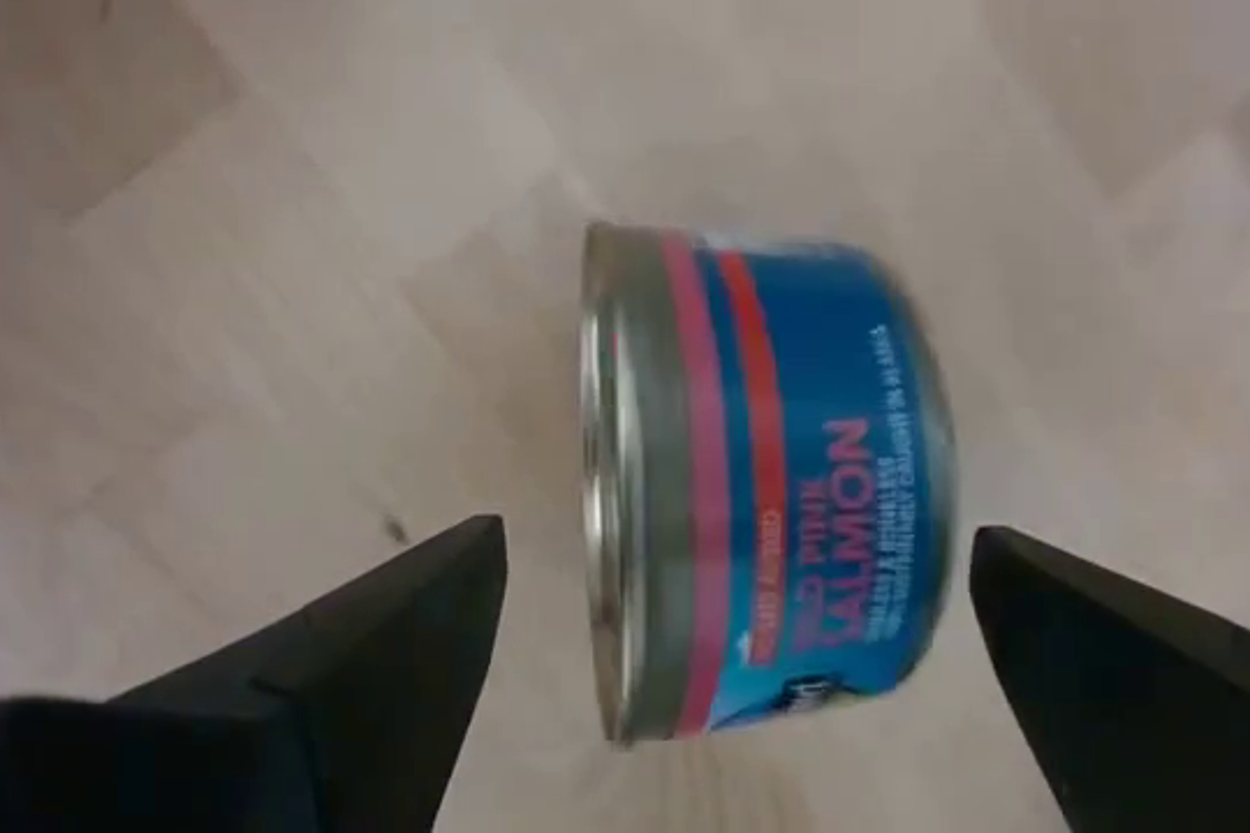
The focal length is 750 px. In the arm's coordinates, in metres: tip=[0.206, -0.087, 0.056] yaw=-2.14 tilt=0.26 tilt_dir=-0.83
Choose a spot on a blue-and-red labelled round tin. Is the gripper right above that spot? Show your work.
Blue-and-red labelled round tin: at (769, 419)
Spot straight below the gripper: (750, 547)
Error right in the picture ≈ -0.003 m
Error up in the picture ≈ 0.021 m
Picture right, in the arm's axes = (cos(yaw), sin(yaw)) = (cos(-2.14), sin(-2.14)) = (-0.539, -0.842)
Picture up, in the arm's axes = (-sin(yaw), cos(yaw)) = (0.842, -0.539)
Move = error right * picture right + error up * picture up = -0.003 * (-0.539, -0.842) + 0.021 * (0.842, -0.539) = (0.019, -0.009) m
Target = tip + move = (0.206, -0.087) + (0.019, -0.009) = (0.225, -0.096) m
Distance to move = sqrt(0.019^2 + (-0.009)^2) = 0.021 m
Lined up (within 0.02 m)? 0.021 >= 0.02, so no
